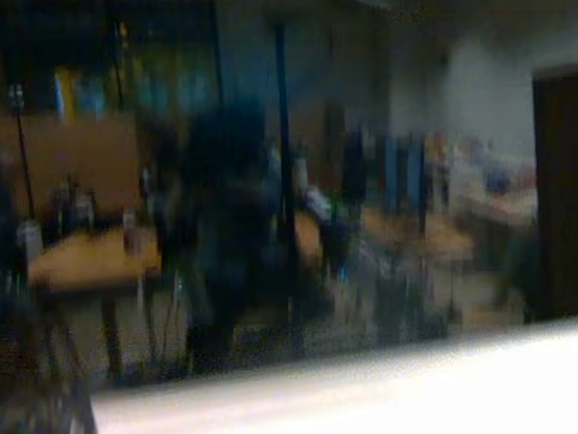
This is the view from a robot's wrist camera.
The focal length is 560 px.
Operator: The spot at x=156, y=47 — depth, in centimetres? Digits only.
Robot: 331.9
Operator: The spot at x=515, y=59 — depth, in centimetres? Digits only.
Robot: 311.3
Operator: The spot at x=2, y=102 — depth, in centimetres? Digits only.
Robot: 342.5
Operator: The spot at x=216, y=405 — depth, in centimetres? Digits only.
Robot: 59.8
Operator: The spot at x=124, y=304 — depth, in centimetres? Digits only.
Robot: 282.1
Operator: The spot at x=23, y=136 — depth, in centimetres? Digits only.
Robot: 317.0
